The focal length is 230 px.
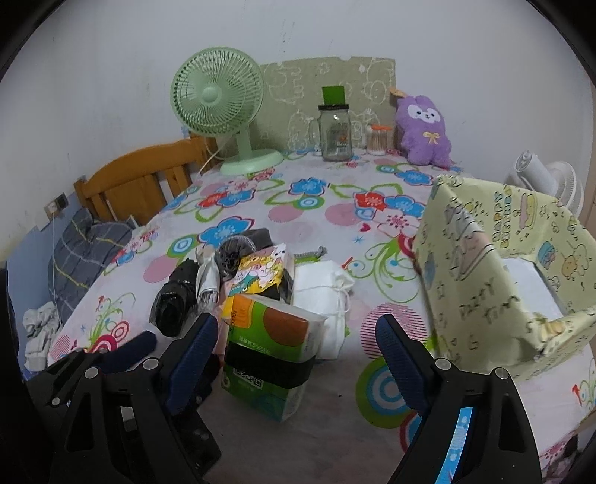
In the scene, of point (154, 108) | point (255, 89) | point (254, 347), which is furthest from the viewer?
point (154, 108)

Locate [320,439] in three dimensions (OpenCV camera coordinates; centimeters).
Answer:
(1.6, 11.9, 11.3)

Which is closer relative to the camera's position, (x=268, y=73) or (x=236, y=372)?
(x=236, y=372)

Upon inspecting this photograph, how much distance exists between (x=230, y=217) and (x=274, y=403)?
0.979 ft

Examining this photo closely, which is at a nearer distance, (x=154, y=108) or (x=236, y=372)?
(x=236, y=372)

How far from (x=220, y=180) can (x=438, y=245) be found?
0.50 metres

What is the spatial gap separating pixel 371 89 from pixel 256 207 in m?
0.48

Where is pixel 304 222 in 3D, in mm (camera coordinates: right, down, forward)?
(11, -44, 311)

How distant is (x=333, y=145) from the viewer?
0.48m

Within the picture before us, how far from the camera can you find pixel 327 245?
268 millimetres

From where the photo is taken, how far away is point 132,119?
0.59 m

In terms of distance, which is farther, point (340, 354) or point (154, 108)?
point (154, 108)

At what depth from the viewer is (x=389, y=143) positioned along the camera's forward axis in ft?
1.87

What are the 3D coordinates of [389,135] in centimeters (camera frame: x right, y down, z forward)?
(26.6, -34.4, 55.5)

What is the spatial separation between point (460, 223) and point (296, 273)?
14.0 cm

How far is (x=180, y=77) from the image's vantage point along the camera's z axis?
335 millimetres

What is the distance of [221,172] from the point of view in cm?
55.5

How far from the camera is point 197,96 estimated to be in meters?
0.36

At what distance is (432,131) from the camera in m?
0.42

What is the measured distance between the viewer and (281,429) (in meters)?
0.12

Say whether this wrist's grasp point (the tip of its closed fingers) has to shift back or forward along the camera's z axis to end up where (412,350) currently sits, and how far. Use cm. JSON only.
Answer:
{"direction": "back", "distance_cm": 5.1}

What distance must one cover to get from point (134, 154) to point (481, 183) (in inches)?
39.06

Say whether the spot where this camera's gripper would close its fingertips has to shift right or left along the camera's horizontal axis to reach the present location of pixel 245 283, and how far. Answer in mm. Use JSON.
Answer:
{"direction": "left", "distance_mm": 42}

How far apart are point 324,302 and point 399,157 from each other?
1.688 ft

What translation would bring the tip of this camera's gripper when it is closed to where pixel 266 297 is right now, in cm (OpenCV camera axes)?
(-2.1, -0.9, 2.1)

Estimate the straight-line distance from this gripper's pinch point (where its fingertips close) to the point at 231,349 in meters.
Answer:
0.05

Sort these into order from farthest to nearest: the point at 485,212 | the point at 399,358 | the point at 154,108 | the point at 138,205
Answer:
1. the point at 138,205
2. the point at 154,108
3. the point at 485,212
4. the point at 399,358
